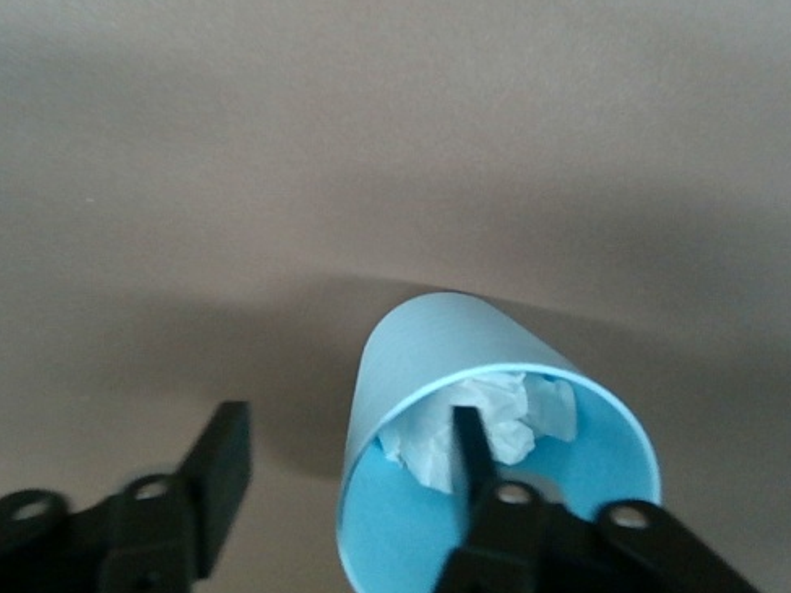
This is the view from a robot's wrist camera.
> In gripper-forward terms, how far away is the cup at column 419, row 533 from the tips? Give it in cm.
0.8 centimeters
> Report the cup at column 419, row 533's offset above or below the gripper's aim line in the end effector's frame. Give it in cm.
down: 2.6 centimeters
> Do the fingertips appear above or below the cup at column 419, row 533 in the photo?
above
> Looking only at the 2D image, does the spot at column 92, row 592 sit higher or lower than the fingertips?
lower
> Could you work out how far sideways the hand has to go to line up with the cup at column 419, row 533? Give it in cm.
right: 1.9 centimeters
